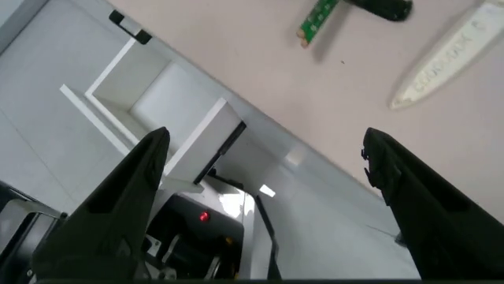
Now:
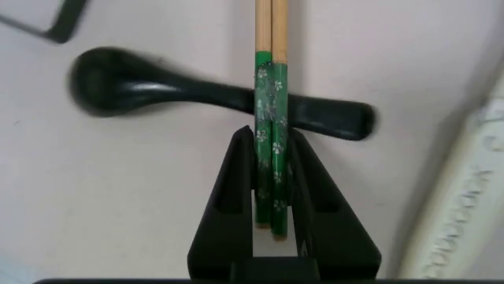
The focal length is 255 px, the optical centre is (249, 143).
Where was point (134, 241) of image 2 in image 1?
[239, 50]
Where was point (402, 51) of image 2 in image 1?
out of view
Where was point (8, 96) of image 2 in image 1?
out of view
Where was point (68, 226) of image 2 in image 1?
[203, 35]
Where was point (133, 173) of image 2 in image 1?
[251, 16]
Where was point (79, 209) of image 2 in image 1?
[212, 28]
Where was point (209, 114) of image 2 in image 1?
out of view
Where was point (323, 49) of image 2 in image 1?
out of view
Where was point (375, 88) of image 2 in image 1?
out of view
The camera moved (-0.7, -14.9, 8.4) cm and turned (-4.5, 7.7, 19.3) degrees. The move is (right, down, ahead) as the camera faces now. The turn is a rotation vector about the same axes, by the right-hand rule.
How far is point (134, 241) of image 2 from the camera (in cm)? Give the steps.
Same point in image 1: (239, 50)
Lens distortion: small
With the camera's turn undone = (239, 50) rotated by (4.5, -7.7, -19.3) degrees = (168, 40)
Parallax in y = 40 - 241 = -201 px
Pixels from centre = 40 - 143 = -103 px
Depth = (focal length * move down - pixels from centre * move ahead) / parallax = (255 * (-14.9) - (-103) * 8.4) / (-201) = (-3799.5 - (-865.2)) / (-201) = -2934.3 / (-201) = 14.6 cm
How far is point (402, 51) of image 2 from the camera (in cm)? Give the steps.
Same point in image 1: out of view, so can't triangulate
Depth by eye ≈ 13.6 cm
